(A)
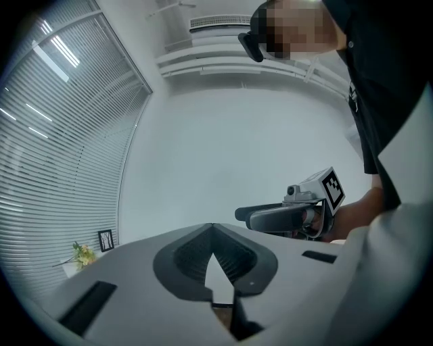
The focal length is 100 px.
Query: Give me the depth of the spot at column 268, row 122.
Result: About 102.4 cm
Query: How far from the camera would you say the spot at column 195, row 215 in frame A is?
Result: About 90.4 cm
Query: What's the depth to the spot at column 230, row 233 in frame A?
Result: About 8.3 cm
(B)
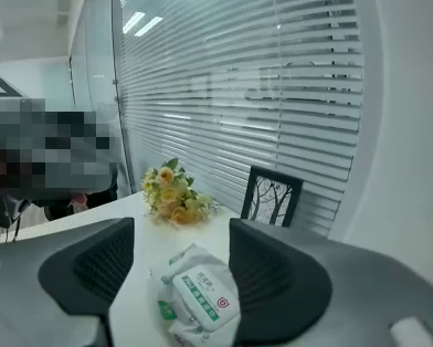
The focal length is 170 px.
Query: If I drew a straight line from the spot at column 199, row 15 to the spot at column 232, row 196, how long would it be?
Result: About 57.2 cm
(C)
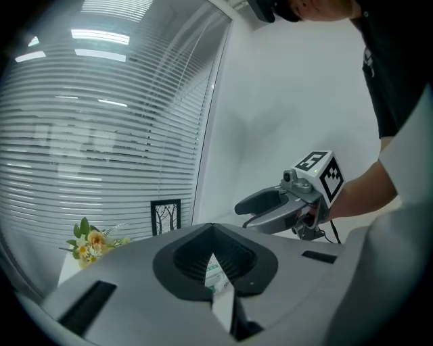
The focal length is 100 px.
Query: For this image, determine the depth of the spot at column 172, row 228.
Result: About 38.2 cm
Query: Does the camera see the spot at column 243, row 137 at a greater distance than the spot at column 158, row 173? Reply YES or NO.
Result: YES
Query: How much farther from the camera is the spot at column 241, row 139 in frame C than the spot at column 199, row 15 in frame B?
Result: 28.6 cm
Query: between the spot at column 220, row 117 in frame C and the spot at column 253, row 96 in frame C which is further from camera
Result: The spot at column 253, row 96 in frame C
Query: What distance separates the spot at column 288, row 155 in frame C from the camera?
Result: About 47.2 cm
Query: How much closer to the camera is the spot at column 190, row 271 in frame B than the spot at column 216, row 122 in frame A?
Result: 80.9 cm
